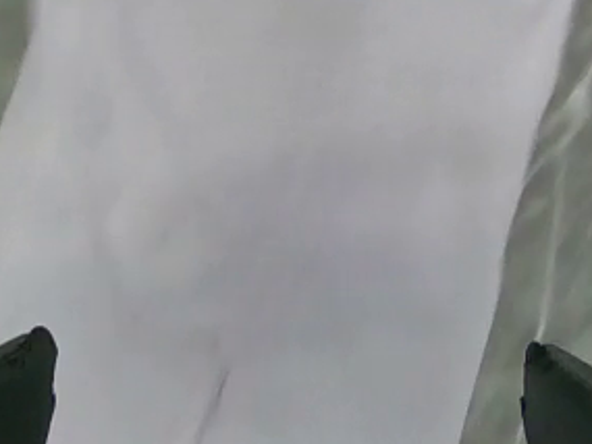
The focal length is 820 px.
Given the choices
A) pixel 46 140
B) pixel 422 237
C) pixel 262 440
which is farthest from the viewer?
pixel 422 237

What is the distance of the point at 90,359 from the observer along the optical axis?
0.31 meters

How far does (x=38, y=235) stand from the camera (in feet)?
1.00

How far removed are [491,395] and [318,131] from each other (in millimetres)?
142

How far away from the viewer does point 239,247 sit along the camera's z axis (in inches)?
12.88

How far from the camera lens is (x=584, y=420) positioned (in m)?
0.11

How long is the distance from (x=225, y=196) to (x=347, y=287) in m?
0.06

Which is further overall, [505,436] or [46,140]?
[505,436]

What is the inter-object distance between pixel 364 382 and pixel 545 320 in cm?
9.3

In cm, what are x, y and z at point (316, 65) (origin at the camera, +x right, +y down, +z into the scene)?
(0.9, -6.4, 33.7)

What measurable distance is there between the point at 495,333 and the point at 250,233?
0.12 meters

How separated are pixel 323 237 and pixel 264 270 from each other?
28 millimetres

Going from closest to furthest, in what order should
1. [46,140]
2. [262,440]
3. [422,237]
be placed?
[46,140], [262,440], [422,237]

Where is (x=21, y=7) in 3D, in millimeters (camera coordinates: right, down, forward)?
(-100, -78, 304)

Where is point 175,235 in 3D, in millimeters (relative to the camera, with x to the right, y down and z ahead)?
(-47, 6, 320)

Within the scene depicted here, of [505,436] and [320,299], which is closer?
[320,299]

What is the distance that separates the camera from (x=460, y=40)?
0.36m

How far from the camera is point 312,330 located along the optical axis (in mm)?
336

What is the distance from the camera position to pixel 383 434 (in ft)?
1.14

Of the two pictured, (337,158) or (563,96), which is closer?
(337,158)

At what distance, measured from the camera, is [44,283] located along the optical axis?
1.001ft

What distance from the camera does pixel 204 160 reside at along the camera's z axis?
32.3 cm

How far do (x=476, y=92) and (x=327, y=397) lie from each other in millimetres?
148
